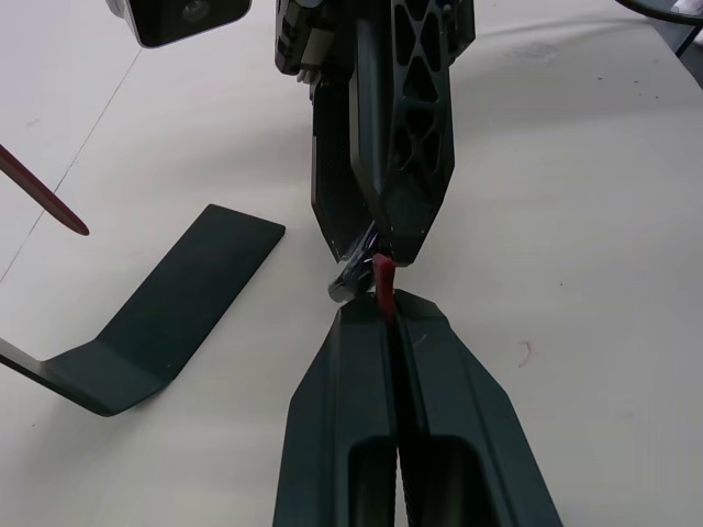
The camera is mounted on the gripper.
Query: Find the distance between pixel (142,361) and the camera. Tell me briefly.
Result: Estimated at 7.7in.
Query: I'd like the distance from the camera to pixel (357,88). Tell me briefly.
Result: 3.8in.
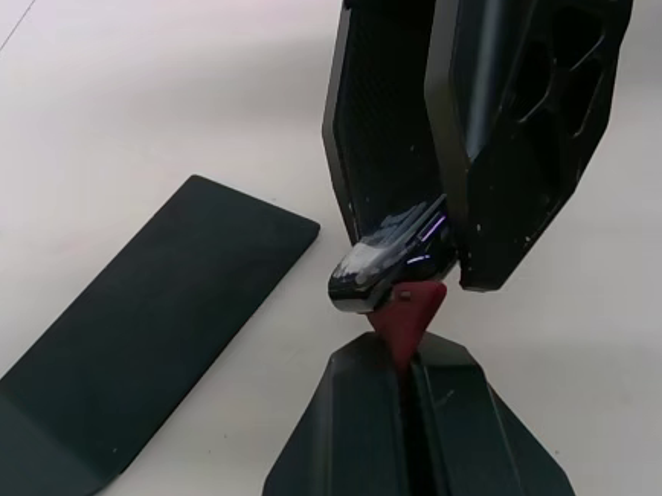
Query: Find the distance between pixel (458,428) and the camera. Tell me briefly.
Result: Estimated at 2.6in.
Query: I'd like the distance from the camera to pixel (101,414). Tell me briefly.
Result: 6.5in.
